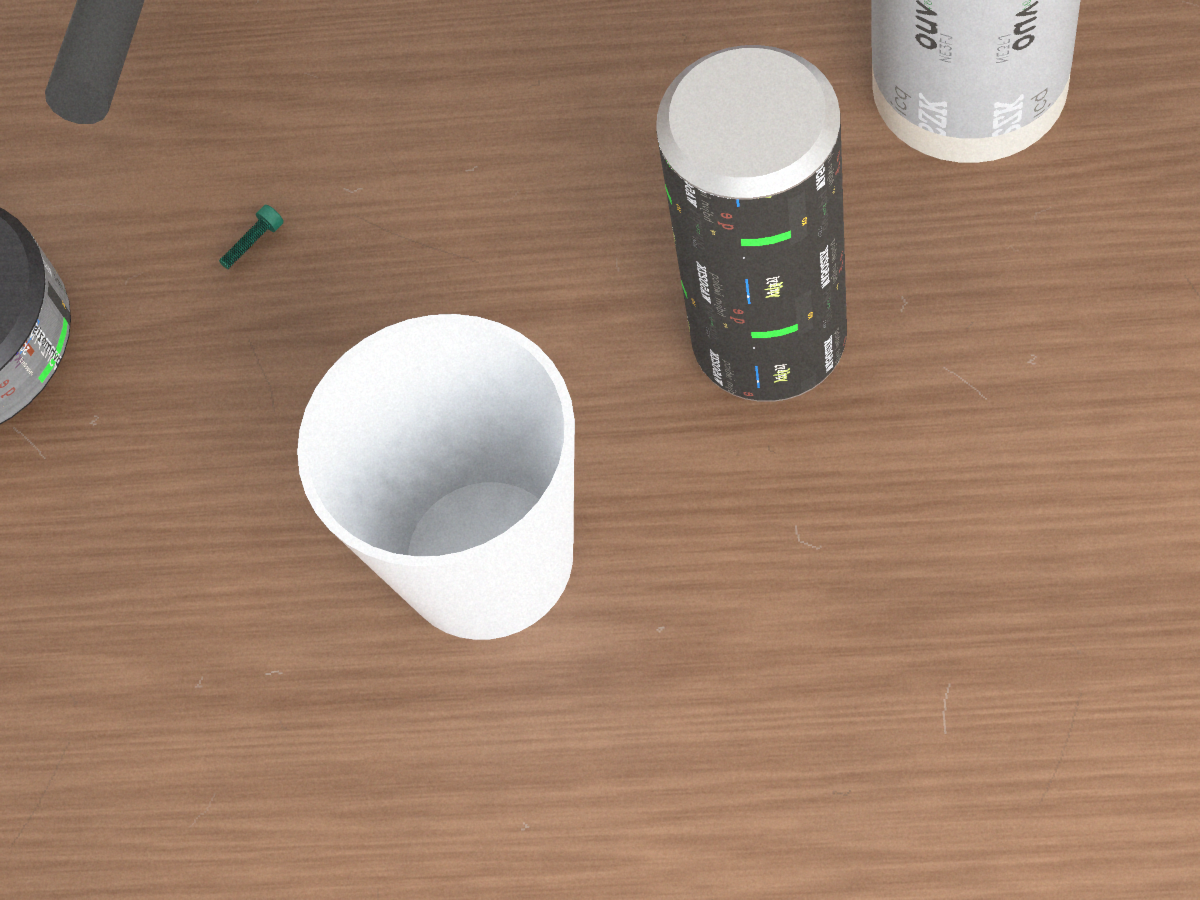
What's the distance to the can @ <757, 218> from the camera position, in cm? -> 60.8
What's the distance to the cup @ <448, 469> from the camera position, in cm? -> 70.0
Of the bolt @ <253, 234> and the point at <504, 862>, is the latter farther from the camera? -> no
Estimate depth: the point at <409, 452>. Give it in cm. -> 68.3
how far between the cup @ <448, 469> and the can @ <757, 218>
Give it in cm. -> 15.1
am i right that the point at <102, 437> is further from camera than the point at <819, 181> -> yes
